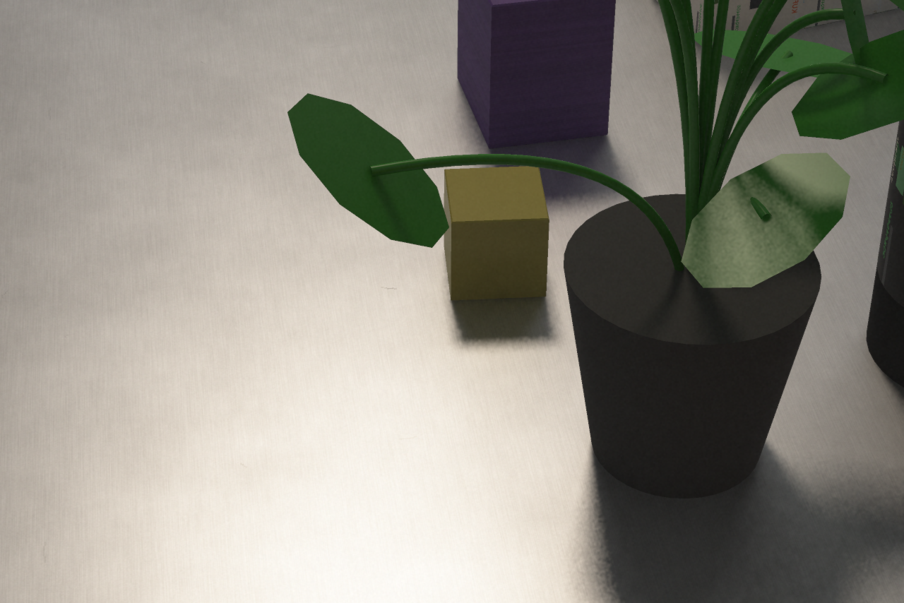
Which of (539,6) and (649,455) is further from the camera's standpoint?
(539,6)

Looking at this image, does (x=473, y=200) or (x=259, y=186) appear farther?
(x=259, y=186)

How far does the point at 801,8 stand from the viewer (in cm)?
118.0

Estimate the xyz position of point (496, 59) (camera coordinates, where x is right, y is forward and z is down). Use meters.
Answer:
(0.022, 1.056, -0.120)

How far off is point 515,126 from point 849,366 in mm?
231

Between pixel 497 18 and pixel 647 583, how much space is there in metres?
0.33

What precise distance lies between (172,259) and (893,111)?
40.3cm

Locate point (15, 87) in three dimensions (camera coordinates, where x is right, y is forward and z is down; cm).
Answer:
(-23.3, 113.3, -11.4)

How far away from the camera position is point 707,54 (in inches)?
31.29

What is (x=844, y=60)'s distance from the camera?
0.77 meters

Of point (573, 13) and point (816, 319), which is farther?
point (573, 13)

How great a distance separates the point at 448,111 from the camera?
3.665ft

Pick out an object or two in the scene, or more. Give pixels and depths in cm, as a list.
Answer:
- cube [496, 233]: 96.2 cm

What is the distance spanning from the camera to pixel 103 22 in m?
1.19

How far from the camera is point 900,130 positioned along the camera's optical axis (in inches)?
35.13

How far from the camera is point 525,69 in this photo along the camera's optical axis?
3.489 feet

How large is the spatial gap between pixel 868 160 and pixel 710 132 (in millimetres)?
292

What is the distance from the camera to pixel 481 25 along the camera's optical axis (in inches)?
41.99
